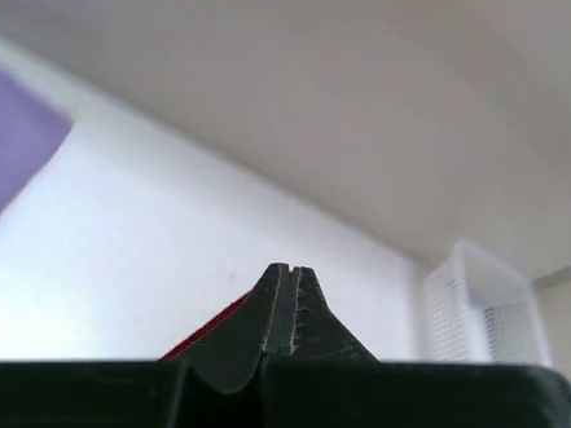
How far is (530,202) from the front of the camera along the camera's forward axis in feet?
2.551

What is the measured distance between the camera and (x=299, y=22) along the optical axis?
555mm

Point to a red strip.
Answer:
(201, 330)

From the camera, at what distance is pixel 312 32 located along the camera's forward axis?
56.4 cm

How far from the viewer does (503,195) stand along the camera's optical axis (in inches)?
30.27

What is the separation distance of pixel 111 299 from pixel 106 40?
29.6 centimetres

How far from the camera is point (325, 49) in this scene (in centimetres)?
58.0

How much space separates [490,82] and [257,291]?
22.49 inches

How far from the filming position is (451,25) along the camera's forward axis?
0.545 meters

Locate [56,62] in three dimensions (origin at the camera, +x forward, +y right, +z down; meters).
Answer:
(0.598, -0.264, -0.175)

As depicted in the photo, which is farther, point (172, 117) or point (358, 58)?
point (172, 117)

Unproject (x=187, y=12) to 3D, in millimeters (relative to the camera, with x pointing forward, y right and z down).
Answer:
(555, -106, -218)

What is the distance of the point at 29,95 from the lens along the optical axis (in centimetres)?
53.2

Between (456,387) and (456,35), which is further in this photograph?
(456,35)

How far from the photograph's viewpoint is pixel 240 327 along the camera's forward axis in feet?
0.316

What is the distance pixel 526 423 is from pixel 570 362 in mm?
1046

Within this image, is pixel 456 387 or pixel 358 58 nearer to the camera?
pixel 456 387

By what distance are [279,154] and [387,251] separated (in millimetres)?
286
